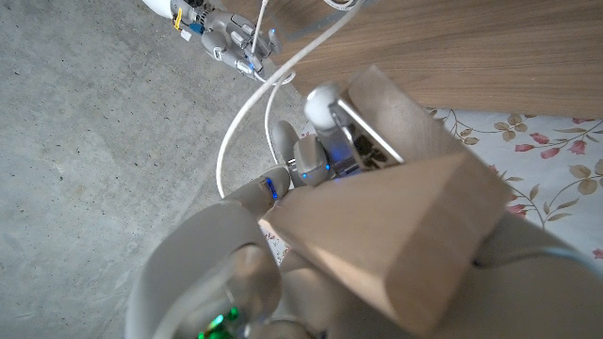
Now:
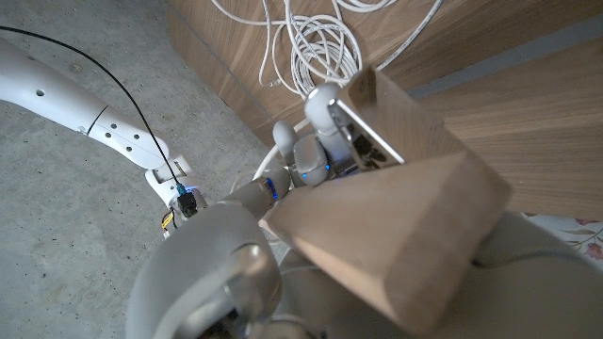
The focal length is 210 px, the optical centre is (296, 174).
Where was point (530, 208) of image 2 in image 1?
[531, 109]
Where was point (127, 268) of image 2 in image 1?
[137, 174]
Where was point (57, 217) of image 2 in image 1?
[54, 123]
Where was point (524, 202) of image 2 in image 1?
[527, 103]
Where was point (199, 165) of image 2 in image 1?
[189, 69]
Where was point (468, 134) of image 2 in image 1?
[493, 19]
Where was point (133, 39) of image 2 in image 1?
out of view
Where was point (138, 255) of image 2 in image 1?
[144, 162]
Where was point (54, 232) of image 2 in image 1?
[55, 138]
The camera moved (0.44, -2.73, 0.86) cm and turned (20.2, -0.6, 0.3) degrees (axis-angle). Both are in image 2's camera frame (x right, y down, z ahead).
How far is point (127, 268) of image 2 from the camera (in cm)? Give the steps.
Same point in image 1: (137, 174)
Lens distortion: small, but non-square pixels can throw off triangulation
Estimated depth ≈ 68.9 cm
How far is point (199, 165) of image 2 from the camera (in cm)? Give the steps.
Same point in image 1: (189, 69)
Lens distortion: small, but non-square pixels can throw off triangulation
Estimated depth ≈ 79.0 cm
